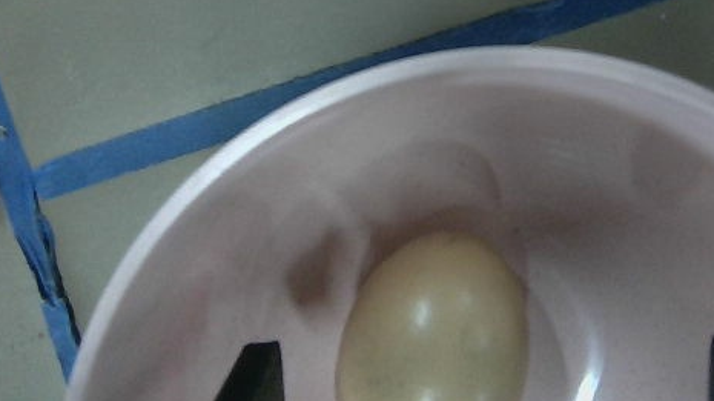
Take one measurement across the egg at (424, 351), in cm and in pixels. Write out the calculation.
Actual size ≈ 4.2 cm
Edge pixels: (340, 351), (527, 351)
Size in the image = 527 − 340 = 187 px
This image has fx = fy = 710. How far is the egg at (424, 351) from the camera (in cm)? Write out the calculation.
Distance = focal length × actual size ÷ size in the image = 710 × 4.2 ÷ 187 = 15.9 cm
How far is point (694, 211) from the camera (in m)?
0.168
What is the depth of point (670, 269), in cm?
17.4
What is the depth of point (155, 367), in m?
0.141
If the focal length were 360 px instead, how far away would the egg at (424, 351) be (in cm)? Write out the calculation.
Distance = focal length × actual size ÷ size in the image = 360 × 4.2 ÷ 187 = 8.1 cm
